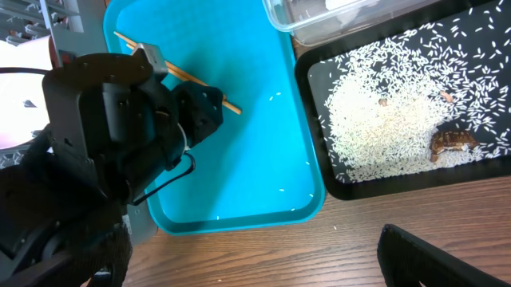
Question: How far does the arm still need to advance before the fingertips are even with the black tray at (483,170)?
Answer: 17.2 centimetres

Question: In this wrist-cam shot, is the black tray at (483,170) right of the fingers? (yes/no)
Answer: yes

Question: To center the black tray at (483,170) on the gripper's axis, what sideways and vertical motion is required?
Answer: right 25.0 centimetres and down 7.2 centimetres

